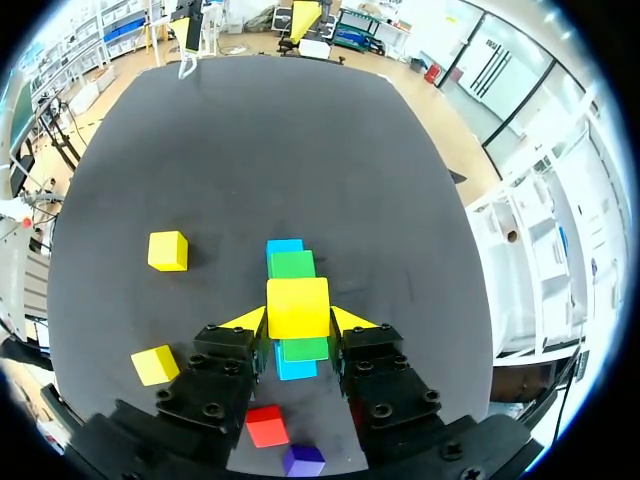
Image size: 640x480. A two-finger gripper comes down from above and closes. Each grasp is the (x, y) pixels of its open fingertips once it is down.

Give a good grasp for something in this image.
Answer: [[141, 254], [207, 250]]

